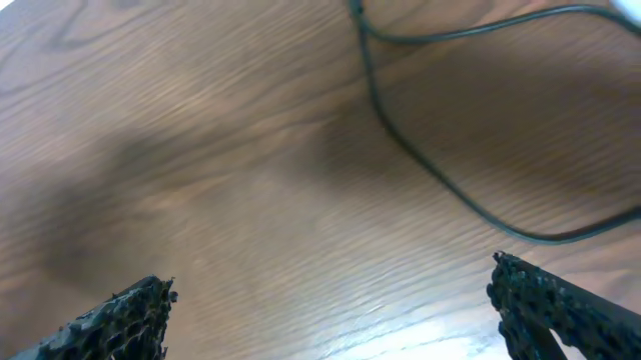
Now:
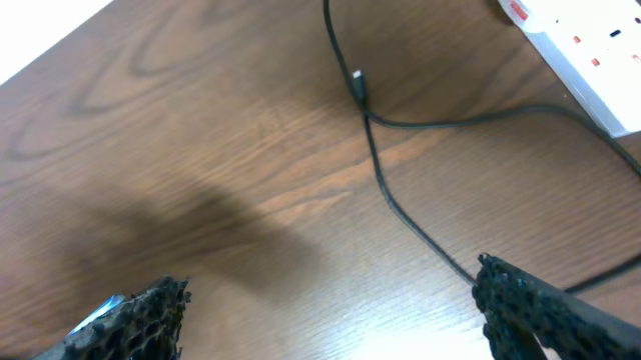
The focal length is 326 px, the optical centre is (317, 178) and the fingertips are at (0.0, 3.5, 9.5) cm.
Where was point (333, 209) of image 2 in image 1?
[320, 134]
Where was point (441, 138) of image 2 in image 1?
[448, 51]
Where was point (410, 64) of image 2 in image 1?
out of view
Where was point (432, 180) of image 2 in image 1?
[434, 98]
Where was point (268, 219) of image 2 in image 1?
[248, 146]
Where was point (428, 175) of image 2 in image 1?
[430, 93]
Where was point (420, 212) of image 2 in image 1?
[420, 135]
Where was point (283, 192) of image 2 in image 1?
[266, 117]
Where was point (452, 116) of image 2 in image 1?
[462, 26]
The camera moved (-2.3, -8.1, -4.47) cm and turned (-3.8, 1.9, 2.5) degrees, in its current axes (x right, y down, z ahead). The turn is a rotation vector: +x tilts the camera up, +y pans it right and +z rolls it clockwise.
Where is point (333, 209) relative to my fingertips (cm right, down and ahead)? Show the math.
In image 1: (320, 134)
Lens distortion: small
With the camera's turn undone = (320, 134) rotated by (3.8, -1.9, -2.5) degrees = (307, 112)
Parallax in y = 112 − 209 = -97 px
Pixels from centre = 112 − 178 = -66 px
Depth = (focal length × move down − pixels from centre × move ahead) / parallax = (326 × (-8.1) − (-66) × (-4.47)) / (-97) = (-2640.6 − 295.02) / (-97) = -2935.62 / (-97) = 30.3 cm
Right of the camera = (x − centre x) × depth / focal length = (333 − 317) × 30.3 / 326 = 1.5 cm
Down from the camera = (y − centre y) × depth / focal length = (209 − 178) × 30.3 / 326 = 2.9 cm
From the fingertips = (right, down, depth) − fingertips = (1.5, 2.9, 30.3) − (0.0, 3.5, 9.5) = (1.5, -0.6, 20.8) cm
Between the fingers? no
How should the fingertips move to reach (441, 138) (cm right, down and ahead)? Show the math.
In image 1: (448, 51)
Lens distortion: small
With the camera's turn undone = (448, 51) rotated by (3.8, -1.9, -2.5) degrees = (433, 22)
Parallax in y = 22 − 138 = -116 px
Pixels from centre = 22 − 178 = -156 px
Depth = (focal length × move down − pixels from centre × move ahead) / parallax = (326 × (-8.1) − (-156) × (-4.47)) / (-116) = (-2640.6 − 697.32) / (-116) = -3337.92 / (-116) = 28.8 cm
Right of the camera = (x − centre x) × depth / focal length = (441 − 317) × 28.8 / 326 = 11.0 cm
Down from the camera = (y − centre y) × depth / focal length = (138 − 178) × 28.8 / 326 = -3.5 cm
From the fingertips = (right, down, depth) − fingertips = (11.0, -3.5, 28.8) − (0.0, 3.5, 9.5) = (11.0, -7.0, 19.3) cm
Between the fingers? no
